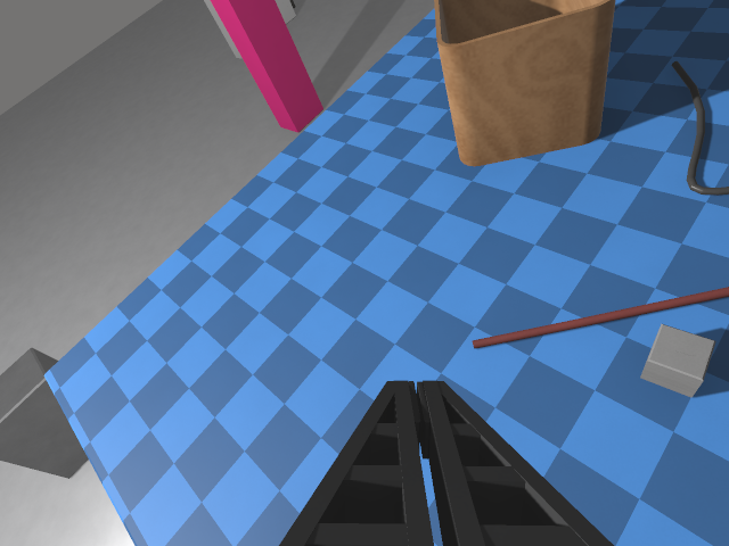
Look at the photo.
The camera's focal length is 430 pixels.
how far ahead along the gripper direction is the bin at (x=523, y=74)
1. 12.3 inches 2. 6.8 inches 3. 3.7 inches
2
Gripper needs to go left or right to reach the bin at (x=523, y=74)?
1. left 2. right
2
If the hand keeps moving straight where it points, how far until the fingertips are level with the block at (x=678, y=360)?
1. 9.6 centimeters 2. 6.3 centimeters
2
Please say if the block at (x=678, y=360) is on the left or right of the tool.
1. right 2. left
1
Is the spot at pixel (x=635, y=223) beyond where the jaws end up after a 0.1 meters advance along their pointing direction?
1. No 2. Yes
2
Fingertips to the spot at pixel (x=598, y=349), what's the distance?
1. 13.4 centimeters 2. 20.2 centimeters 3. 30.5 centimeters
1
